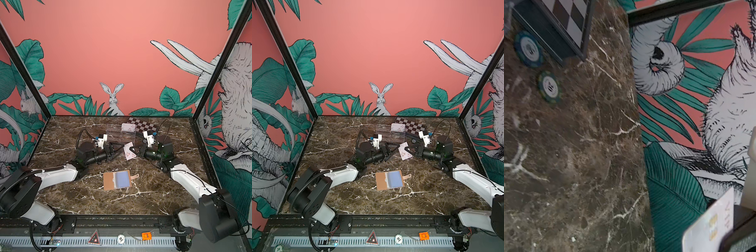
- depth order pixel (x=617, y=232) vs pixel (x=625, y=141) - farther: Pixel (x=625, y=141).
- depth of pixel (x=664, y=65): 719 millimetres.
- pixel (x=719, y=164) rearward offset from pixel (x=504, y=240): 377 millimetres.
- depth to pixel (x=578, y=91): 406 millimetres.
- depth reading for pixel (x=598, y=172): 419 millimetres.
